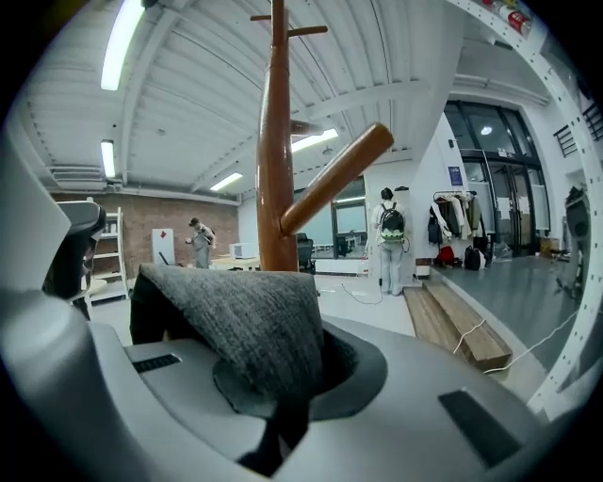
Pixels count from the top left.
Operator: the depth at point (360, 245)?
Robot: around 360.7 cm
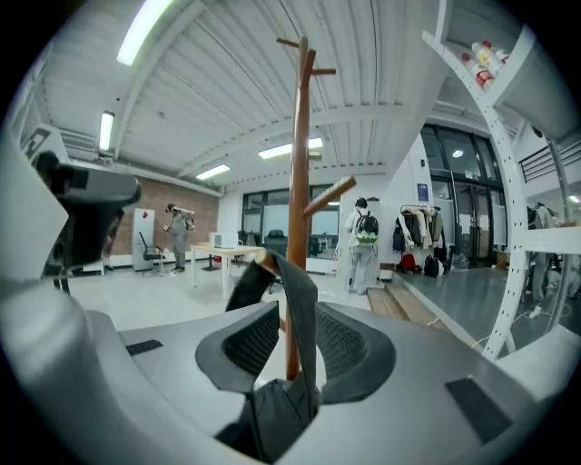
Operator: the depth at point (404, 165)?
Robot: around 272.2 cm
